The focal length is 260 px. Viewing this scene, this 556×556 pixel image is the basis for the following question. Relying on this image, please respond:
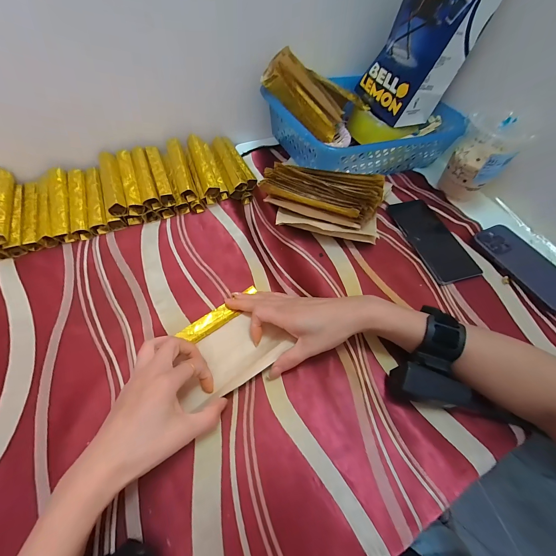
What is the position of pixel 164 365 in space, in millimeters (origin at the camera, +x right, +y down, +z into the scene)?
(-109, 84, 248)

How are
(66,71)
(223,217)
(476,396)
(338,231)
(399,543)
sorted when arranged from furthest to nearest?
(66,71) > (223,217) > (338,231) > (476,396) > (399,543)

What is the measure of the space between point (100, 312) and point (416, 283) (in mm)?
420

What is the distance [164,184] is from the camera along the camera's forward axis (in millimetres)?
394

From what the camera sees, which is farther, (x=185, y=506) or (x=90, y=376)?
(x=90, y=376)

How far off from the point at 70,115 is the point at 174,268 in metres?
0.51

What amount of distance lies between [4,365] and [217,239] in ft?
0.94

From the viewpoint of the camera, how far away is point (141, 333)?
312 mm

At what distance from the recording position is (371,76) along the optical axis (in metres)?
0.46

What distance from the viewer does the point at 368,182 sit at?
14.28 inches

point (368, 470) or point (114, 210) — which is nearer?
point (368, 470)

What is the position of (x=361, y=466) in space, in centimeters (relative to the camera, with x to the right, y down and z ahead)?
(8.2, 18.5, 25.2)

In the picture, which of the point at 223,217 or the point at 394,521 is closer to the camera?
the point at 394,521

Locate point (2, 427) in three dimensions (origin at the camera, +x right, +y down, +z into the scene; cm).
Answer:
(-27.5, 14.9, 25.7)

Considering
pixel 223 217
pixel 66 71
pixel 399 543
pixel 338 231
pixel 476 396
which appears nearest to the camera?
pixel 399 543

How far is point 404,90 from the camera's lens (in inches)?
16.89

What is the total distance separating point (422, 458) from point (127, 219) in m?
0.48

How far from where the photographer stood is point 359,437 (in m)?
0.27

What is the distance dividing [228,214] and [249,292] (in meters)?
0.16

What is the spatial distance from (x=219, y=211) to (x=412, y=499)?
0.43m

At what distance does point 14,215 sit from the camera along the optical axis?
0.38 metres

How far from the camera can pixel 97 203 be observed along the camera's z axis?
397 mm

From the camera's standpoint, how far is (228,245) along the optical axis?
388 millimetres
